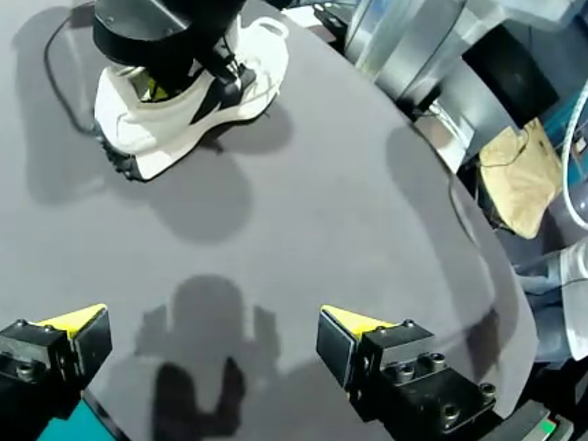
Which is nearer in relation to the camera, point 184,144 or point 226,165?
point 184,144

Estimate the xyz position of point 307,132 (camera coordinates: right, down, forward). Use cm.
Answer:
(2.2, -12.0, 38.5)

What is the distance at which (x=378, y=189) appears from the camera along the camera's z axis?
0.390 m

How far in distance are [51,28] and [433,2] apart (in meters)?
0.836

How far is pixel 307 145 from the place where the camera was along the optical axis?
0.376 metres

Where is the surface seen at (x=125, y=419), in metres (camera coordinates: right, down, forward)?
(-0.147, 0.198, 0.195)

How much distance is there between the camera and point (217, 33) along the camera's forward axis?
0.190 metres

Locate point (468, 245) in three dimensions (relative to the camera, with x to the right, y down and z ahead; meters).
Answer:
(0.298, 0.044, 0.425)

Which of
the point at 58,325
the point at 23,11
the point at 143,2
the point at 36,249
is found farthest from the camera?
the point at 23,11

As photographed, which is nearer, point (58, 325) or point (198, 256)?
point (58, 325)

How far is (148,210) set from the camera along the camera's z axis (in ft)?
0.907

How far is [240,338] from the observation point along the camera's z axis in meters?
0.266

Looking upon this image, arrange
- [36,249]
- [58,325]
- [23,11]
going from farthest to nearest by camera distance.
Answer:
[23,11], [36,249], [58,325]

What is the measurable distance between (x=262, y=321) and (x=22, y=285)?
0.852ft

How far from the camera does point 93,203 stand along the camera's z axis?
25.6 centimetres

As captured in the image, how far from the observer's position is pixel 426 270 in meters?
0.375

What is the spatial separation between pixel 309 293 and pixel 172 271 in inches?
5.71

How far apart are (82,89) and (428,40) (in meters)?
0.785

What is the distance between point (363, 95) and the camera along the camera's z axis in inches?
18.11

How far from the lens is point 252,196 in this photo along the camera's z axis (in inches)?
12.72

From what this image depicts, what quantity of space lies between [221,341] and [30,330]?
0.224 meters

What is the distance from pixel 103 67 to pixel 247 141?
253 mm
